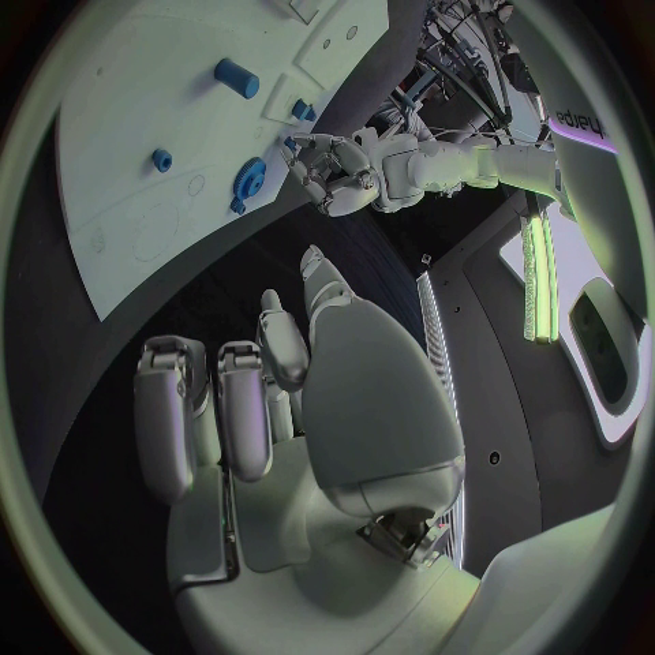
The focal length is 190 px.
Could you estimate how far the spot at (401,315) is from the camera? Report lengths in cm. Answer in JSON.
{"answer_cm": 180}
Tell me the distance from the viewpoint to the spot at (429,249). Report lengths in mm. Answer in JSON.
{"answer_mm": 2573}
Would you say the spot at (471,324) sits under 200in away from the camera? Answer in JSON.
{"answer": true}
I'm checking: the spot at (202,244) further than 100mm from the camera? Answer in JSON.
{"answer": true}
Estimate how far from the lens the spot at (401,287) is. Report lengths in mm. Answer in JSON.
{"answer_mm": 2134}
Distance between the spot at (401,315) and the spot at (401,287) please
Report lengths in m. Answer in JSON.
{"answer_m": 0.48}
